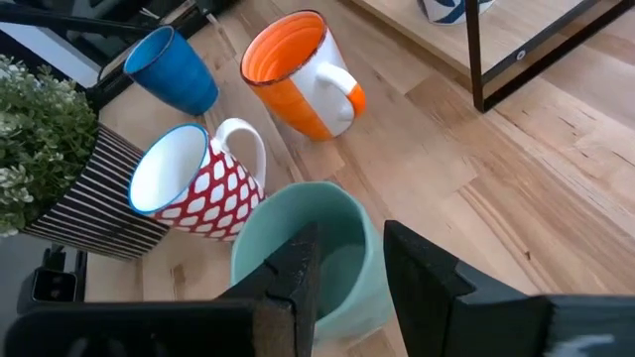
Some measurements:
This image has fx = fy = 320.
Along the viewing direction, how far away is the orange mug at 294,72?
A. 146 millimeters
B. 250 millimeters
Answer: B
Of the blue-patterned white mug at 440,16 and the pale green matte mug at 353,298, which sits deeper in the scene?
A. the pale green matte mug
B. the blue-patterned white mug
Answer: B
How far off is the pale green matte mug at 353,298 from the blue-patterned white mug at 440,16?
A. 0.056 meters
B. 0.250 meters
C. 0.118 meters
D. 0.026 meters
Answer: B
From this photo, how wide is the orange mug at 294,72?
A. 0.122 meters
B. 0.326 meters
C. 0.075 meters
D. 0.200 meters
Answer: C
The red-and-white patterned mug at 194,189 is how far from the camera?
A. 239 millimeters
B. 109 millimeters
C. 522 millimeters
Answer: A
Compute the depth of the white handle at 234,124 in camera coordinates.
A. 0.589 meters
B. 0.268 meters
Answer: B
